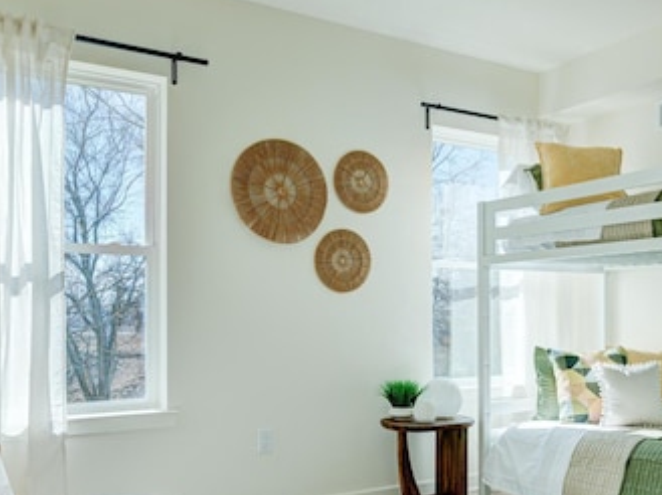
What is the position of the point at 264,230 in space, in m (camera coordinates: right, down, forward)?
(-0.32, -0.08, 3.70)

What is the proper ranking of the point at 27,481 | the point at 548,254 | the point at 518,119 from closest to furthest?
the point at 27,481 < the point at 548,254 < the point at 518,119

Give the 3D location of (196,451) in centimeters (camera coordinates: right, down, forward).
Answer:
(-63, 97, 344)

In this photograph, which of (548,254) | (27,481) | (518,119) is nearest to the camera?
(27,481)

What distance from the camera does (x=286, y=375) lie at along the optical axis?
3.71 meters

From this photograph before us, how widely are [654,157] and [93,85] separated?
308cm

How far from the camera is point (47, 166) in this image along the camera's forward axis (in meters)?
3.21

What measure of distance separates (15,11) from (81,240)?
974 millimetres

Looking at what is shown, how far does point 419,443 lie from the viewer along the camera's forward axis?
3.99 metres

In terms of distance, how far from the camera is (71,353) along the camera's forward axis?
131 inches

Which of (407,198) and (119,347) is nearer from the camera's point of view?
(119,347)

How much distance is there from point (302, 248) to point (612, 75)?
6.81ft

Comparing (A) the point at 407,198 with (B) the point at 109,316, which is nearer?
(B) the point at 109,316

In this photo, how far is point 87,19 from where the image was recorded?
3424 millimetres

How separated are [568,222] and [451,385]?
1045 millimetres

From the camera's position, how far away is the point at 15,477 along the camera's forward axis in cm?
300

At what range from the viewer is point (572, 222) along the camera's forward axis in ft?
11.3

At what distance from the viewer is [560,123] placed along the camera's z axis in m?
4.71

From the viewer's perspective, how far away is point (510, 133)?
4.44 meters

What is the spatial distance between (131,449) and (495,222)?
2.24 meters

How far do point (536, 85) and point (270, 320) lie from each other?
94.0 inches

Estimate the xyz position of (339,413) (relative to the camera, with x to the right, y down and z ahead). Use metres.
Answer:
(0.05, 0.89, 3.82)

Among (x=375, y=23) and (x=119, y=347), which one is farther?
(x=375, y=23)
